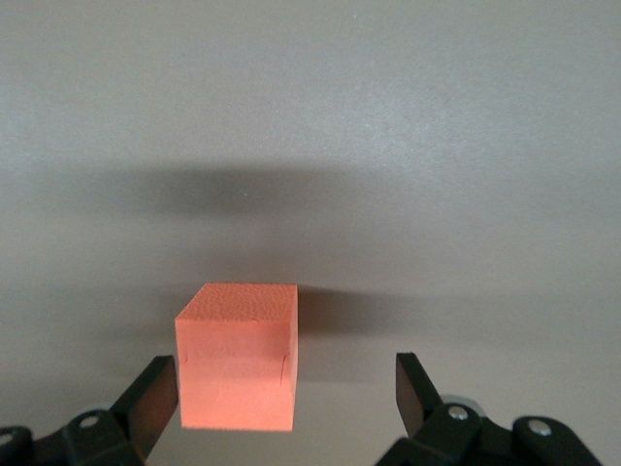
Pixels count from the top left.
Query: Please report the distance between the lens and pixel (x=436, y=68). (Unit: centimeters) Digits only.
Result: 20.3
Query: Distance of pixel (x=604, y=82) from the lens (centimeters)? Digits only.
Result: 20.2
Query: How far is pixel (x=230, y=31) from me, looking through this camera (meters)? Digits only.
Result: 0.202
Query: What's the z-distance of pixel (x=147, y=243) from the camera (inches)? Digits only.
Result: 8.8
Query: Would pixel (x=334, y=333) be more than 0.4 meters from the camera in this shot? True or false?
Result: False.
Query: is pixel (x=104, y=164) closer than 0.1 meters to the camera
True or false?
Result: False.
